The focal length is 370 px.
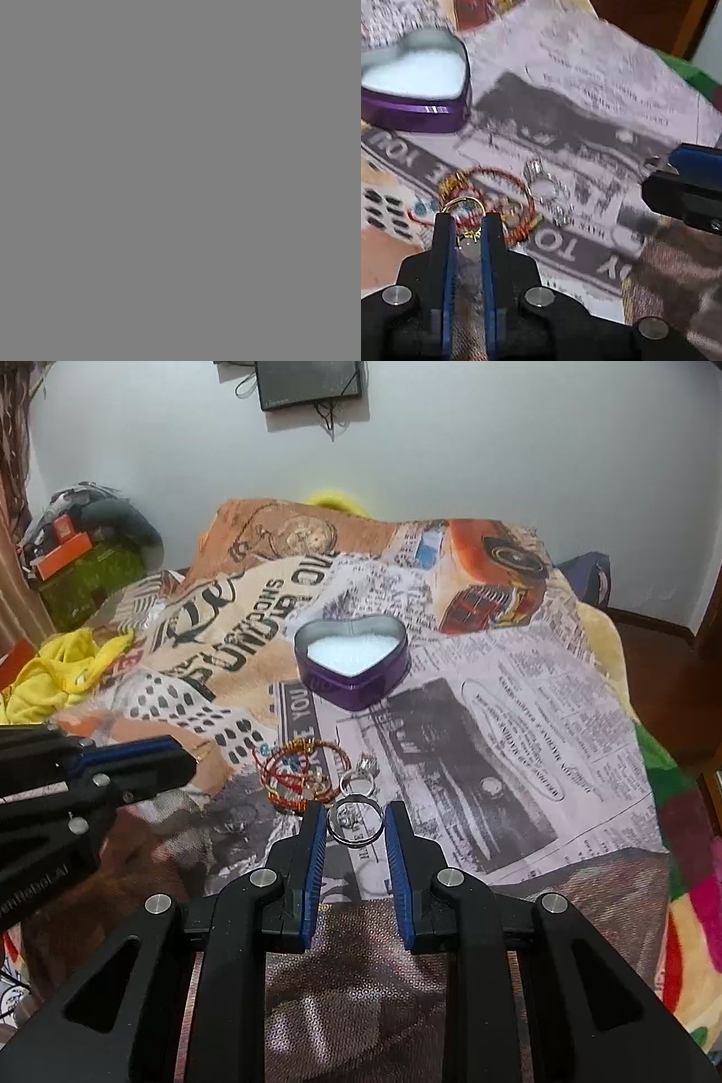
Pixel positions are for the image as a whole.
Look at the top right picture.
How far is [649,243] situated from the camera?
215 millimetres

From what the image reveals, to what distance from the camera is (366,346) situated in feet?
0.200

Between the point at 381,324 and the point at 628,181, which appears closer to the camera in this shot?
the point at 381,324

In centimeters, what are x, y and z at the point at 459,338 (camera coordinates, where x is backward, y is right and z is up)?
(-14.4, -3.2, -6.8)

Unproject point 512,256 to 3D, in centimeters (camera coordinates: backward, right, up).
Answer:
(-10.2, -0.8, -2.1)

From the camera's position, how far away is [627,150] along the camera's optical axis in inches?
10.32

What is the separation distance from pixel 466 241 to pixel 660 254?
0.113 metres

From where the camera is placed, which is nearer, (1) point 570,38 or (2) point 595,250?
(2) point 595,250

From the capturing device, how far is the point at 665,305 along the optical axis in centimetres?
18.4

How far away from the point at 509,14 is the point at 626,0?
172.2cm

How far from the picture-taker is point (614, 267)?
0.199 meters

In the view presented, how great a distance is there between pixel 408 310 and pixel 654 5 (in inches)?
84.63

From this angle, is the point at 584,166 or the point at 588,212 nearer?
the point at 588,212

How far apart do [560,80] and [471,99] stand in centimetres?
8.2

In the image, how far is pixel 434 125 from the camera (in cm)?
25.3

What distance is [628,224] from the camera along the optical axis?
0.737 ft

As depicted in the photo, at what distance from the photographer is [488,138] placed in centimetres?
26.1

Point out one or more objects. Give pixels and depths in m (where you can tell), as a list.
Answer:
- small gold ring (464,206)
- heart tin (411,75): 0.264 m
